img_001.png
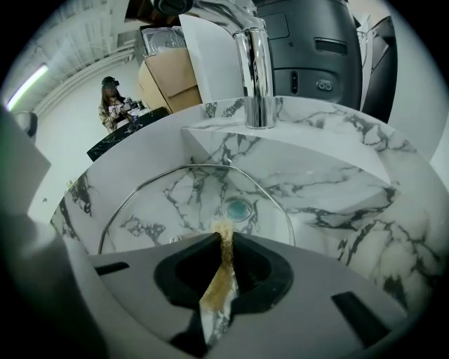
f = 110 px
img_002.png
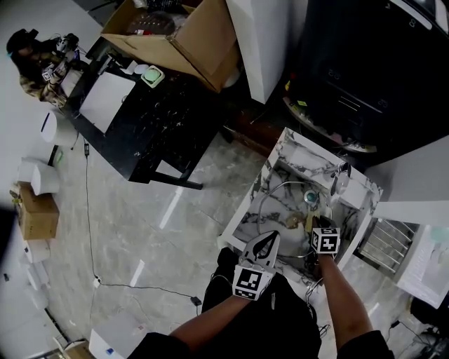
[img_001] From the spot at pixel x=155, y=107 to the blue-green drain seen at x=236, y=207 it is 34 in.
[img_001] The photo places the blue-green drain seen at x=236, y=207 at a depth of 8 in.
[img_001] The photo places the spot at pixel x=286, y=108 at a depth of 5 in.
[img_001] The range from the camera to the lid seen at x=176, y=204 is 9 in.
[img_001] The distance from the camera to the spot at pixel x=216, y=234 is 4 in.
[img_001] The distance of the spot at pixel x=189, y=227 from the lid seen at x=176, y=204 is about 3 in.
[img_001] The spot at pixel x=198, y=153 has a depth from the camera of 10 in.
